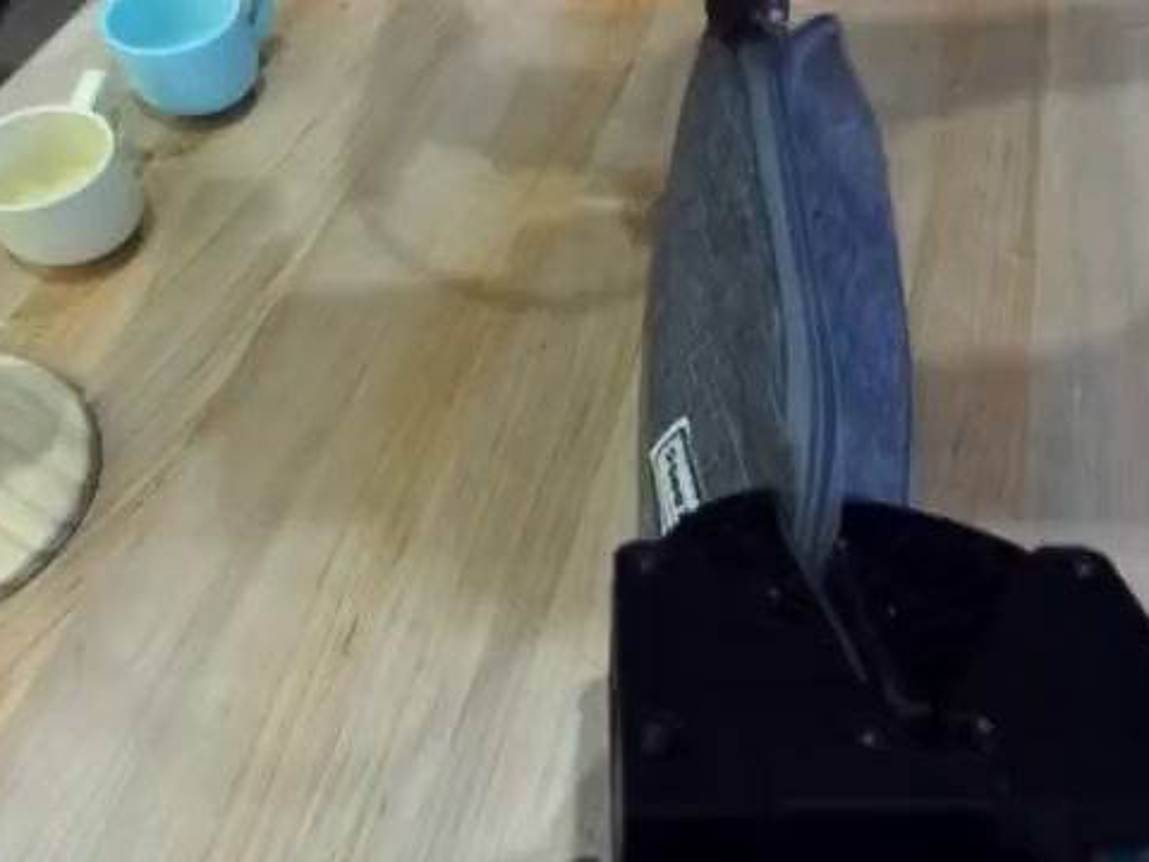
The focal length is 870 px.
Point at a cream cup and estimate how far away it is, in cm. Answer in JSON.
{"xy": [41, 171], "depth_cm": 33.4}
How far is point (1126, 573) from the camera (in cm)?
27.4
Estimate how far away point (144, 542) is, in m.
0.277
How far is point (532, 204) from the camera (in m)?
0.357
